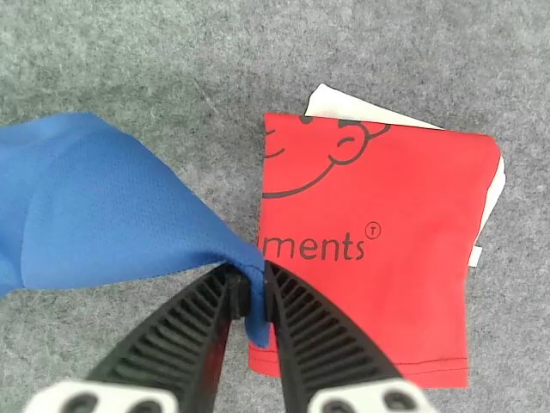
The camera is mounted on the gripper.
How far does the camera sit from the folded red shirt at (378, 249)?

0.250 m.

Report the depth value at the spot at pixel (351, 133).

The depth is 0.238 m.

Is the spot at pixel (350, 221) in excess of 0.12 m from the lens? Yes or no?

yes

